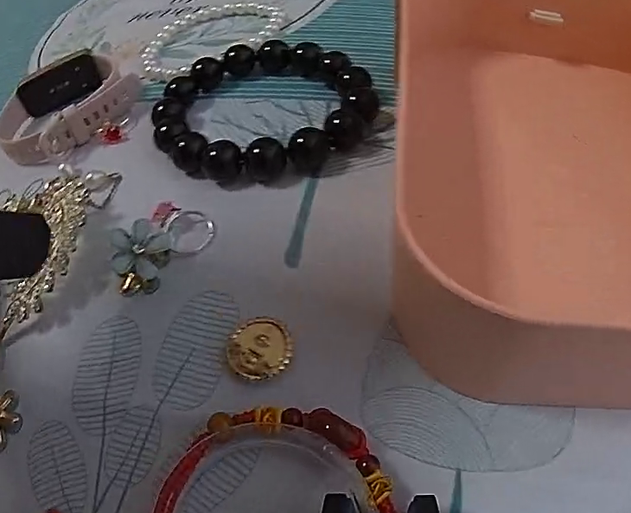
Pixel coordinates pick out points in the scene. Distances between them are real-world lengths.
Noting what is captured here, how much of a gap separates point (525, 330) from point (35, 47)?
14.07 inches

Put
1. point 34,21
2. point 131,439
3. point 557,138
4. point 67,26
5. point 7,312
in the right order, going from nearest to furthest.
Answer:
1. point 131,439
2. point 7,312
3. point 557,138
4. point 67,26
5. point 34,21

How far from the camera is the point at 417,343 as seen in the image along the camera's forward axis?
0.136m

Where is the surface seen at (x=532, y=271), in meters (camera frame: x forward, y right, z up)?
(0.158, 0.068, -0.003)

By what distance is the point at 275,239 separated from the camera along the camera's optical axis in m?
0.175

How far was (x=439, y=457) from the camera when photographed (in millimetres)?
126

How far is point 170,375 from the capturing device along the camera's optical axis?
0.491 feet

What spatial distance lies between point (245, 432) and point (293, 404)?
0.050ft

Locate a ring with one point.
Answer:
(194, 232)

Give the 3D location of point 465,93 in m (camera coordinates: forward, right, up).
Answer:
(0.210, 0.060, 0.070)

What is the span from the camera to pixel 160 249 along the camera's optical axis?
0.168 metres

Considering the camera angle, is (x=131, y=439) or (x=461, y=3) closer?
(x=131, y=439)

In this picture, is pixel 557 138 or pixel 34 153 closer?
pixel 557 138

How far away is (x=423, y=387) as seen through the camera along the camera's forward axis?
0.139 meters

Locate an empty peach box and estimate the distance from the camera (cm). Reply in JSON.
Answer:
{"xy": [595, 170], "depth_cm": 18.2}

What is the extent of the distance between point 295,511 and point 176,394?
0.049 metres

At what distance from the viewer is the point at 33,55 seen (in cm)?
30.4

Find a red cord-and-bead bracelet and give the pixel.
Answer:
(267, 482)

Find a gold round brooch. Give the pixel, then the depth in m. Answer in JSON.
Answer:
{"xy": [258, 349], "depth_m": 0.147}

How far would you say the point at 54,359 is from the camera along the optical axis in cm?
15.9

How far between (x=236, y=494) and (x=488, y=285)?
0.095 m
